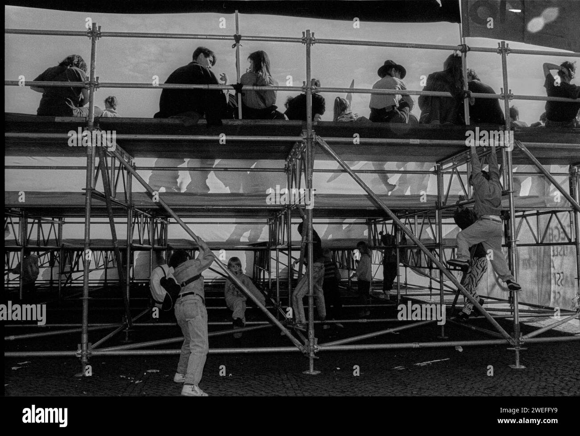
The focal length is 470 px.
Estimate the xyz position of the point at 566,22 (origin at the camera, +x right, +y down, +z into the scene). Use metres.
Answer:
(3.76, -2.66, 6.43)

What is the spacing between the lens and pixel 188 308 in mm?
4531

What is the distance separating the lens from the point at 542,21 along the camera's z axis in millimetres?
6285

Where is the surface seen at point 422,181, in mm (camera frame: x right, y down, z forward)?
(3039, -843, 10805)

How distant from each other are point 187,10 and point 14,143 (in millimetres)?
2741

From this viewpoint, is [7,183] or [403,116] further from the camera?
[7,183]

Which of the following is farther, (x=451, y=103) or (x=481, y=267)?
(x=481, y=267)

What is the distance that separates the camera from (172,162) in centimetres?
965

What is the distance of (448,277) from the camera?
5.28 meters

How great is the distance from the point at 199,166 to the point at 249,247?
2.49 metres

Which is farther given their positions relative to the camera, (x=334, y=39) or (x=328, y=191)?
(x=328, y=191)

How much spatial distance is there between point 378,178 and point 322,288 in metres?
3.50

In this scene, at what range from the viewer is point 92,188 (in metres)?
5.34

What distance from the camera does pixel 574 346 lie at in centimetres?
677

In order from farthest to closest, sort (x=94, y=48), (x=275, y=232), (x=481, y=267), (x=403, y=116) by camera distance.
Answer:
(x=275, y=232) > (x=481, y=267) > (x=403, y=116) > (x=94, y=48)

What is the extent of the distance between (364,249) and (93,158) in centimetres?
625

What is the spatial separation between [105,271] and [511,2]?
12.8 m

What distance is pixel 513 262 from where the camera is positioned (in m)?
5.76

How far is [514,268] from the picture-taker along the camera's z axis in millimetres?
5742

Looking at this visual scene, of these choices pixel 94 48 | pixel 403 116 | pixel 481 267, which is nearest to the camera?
pixel 94 48

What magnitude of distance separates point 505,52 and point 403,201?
2.80 m

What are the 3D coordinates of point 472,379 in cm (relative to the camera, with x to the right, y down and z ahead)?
(193, 171, 499)
